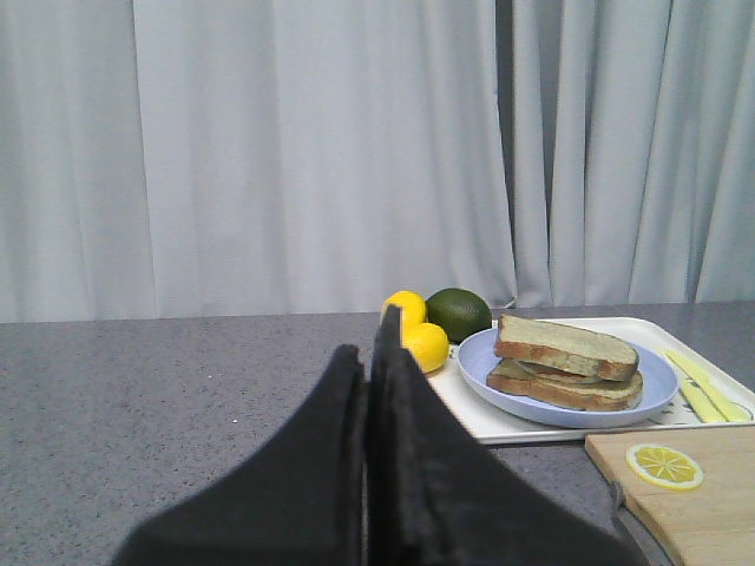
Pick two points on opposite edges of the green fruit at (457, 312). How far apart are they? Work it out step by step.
Actual size ≈ 6.8 cm
Edge pixels: (446, 289), (469, 335)
Size in pixels = √((469 - 446)² + (335 - 289)²) = 51 px
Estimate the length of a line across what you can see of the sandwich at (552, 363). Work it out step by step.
Actual size ≈ 16.0 cm
Edge pixels: (495, 351), (642, 382)
Size in pixels = √((642 - 495)² + (382 - 351)²) = 150 px
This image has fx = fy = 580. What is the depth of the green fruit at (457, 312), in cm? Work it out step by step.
Distance from the camera = focal length · actual size / size in pixels = 580 · 6.8 / 51 = 77.3 cm
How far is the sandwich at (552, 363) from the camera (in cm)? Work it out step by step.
Distance from the camera = focal length · actual size / size in pixels = 580 · 16.0 / 150 = 61.9 cm
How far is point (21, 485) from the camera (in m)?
0.485
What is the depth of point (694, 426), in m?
0.559
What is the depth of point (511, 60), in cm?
78.7
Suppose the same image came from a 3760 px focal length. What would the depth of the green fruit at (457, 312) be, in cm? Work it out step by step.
Distance from the camera = focal length · actual size / size in pixels = 3760 · 6.8 / 51 = 501.3 cm
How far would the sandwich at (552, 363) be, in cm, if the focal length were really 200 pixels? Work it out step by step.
Distance from the camera = focal length · actual size / size in pixels = 200 · 16.0 / 150 = 21.3 cm
